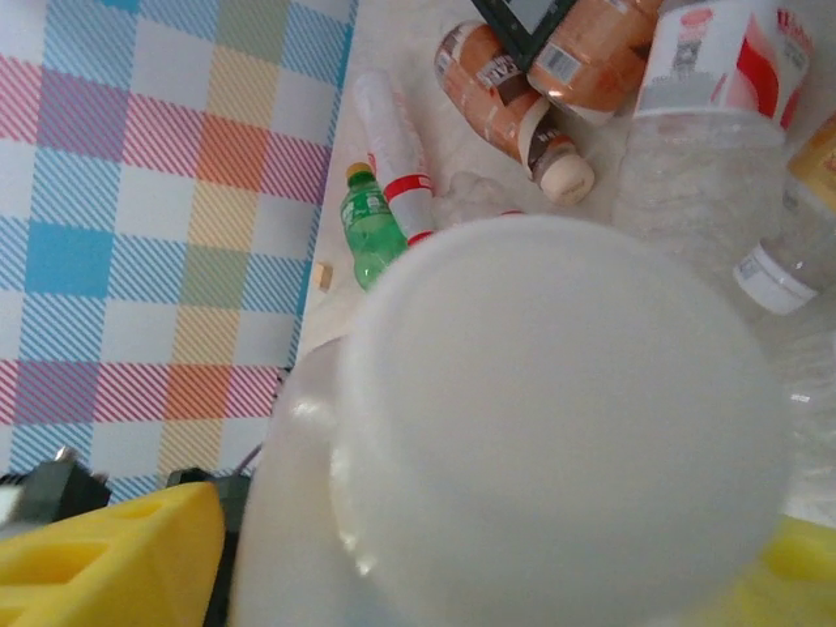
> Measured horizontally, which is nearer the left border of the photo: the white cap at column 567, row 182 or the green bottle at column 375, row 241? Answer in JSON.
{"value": "the green bottle"}
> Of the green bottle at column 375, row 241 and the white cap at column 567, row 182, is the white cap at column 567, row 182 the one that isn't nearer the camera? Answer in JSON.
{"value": "no"}
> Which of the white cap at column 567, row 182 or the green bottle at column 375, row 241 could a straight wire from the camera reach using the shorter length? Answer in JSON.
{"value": "the white cap"}
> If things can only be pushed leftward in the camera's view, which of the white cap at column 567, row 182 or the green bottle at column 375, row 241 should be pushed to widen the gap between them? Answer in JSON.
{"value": "the green bottle"}
